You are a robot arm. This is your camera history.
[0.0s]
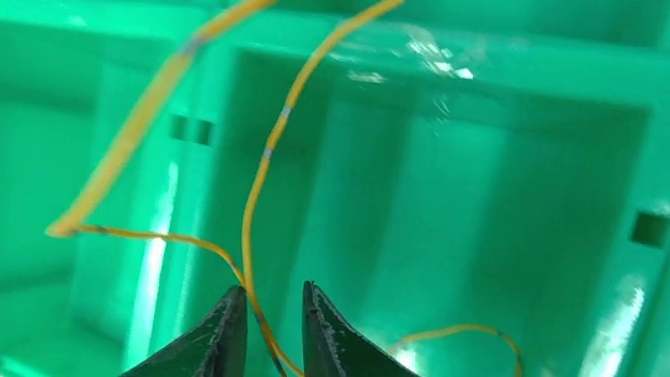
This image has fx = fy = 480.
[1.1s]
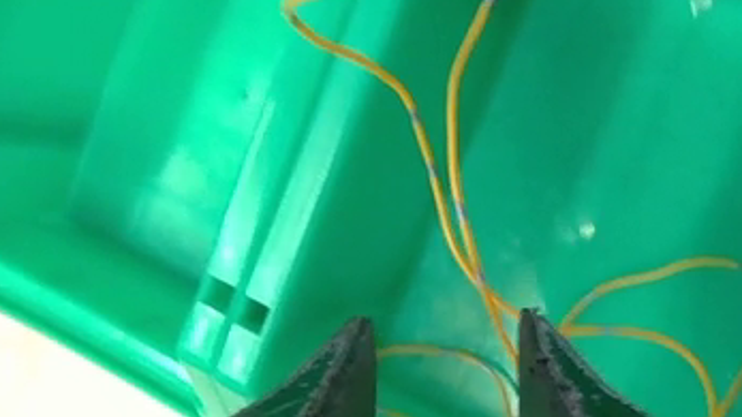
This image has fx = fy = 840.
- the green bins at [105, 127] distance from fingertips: 181 mm
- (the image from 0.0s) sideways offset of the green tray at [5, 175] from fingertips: Left 119 mm
